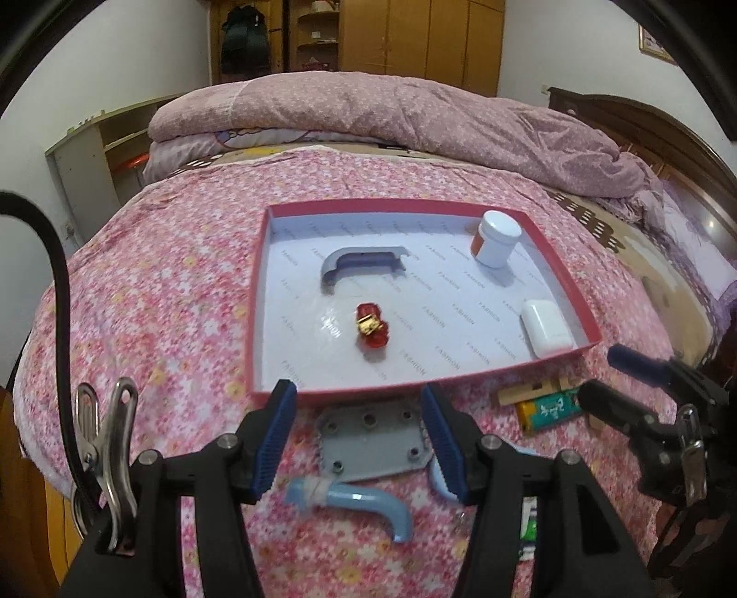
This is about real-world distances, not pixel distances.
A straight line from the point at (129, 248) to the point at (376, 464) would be 35.5 cm long.
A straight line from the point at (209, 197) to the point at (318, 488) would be 39.3 cm long.
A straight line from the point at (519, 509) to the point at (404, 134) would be 74.4 cm long.
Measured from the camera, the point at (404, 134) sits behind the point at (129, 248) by 33.9 cm.
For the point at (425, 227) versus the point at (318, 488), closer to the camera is the point at (318, 488).
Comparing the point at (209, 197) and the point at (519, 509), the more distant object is the point at (209, 197).
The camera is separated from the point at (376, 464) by 14.8 cm.
